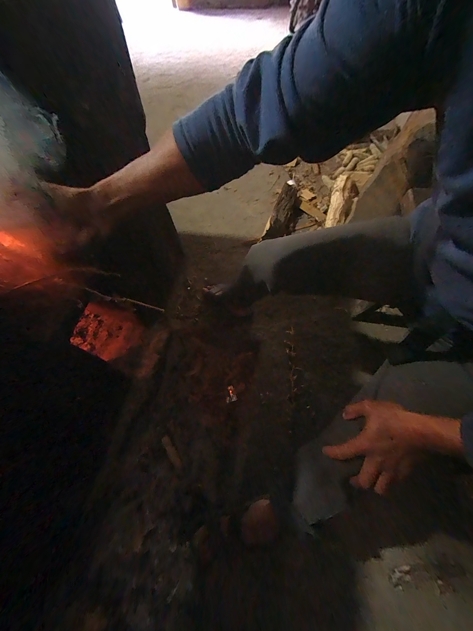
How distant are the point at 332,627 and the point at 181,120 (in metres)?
0.866

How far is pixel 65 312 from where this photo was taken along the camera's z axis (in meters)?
0.769

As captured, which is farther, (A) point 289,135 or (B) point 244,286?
(B) point 244,286

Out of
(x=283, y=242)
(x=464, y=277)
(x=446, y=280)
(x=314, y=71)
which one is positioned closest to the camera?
(x=314, y=71)

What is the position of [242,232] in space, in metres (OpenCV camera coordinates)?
(0.033, -0.465, 1.205)

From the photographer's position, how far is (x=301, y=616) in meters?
0.402

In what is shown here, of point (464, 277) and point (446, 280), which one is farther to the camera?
point (446, 280)

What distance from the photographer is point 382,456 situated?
1.130 feet

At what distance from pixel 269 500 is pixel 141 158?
32.94 inches

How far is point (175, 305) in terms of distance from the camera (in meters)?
0.974

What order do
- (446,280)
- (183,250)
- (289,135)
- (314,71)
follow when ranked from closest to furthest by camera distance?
(314,71) < (289,135) < (446,280) < (183,250)

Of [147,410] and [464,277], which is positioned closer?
[464,277]

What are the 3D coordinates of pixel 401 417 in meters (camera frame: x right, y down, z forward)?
(0.263, 0.162, 0.344)

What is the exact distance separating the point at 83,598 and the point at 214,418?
22.81 inches

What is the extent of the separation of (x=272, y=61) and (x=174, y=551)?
1171 mm

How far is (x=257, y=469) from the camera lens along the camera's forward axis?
72.5 cm

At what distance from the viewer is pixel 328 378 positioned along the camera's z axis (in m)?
0.813

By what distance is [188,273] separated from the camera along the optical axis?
3.479ft

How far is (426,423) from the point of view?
12.79 inches

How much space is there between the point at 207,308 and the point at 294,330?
1.251 feet

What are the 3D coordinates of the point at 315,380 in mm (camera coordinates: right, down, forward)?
(297, 245, 812)

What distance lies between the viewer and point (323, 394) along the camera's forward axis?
0.771 meters

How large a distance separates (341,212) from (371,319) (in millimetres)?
552
